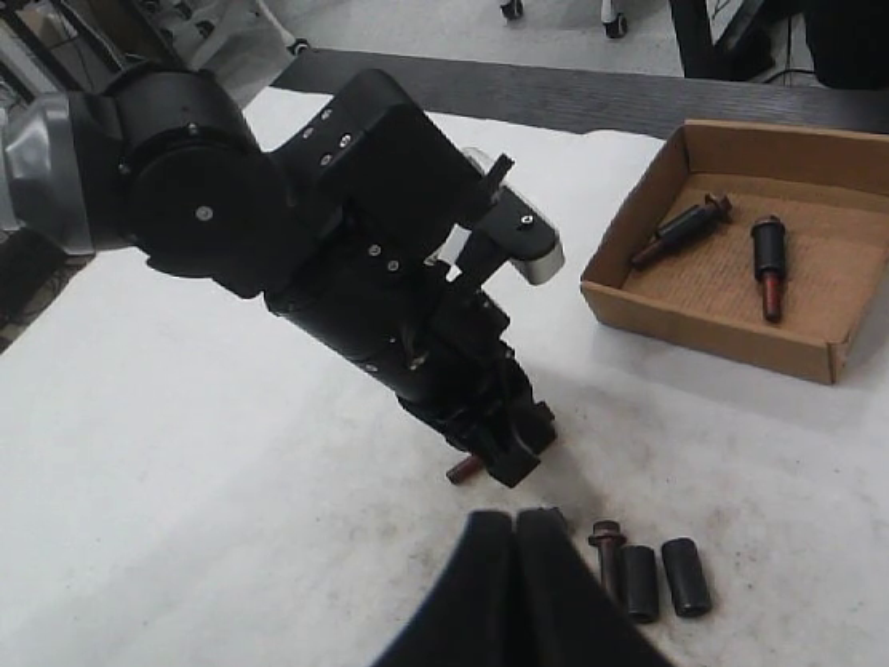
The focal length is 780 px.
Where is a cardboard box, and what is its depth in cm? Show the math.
Position in the image: (843, 191)
Edge pixels: (629, 196), (885, 265)
Size in pixels = sqrt((885 - 629)**2 + (265 - 196)**2) = 265 px
Physical size ~ 16.0 cm
Distance = focal length * physical size / size in pixels = 780 * 16.0 / 265 = 47.1 cm
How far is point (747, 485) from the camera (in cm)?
41.2
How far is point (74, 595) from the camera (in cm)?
52.7
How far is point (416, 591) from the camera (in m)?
0.442
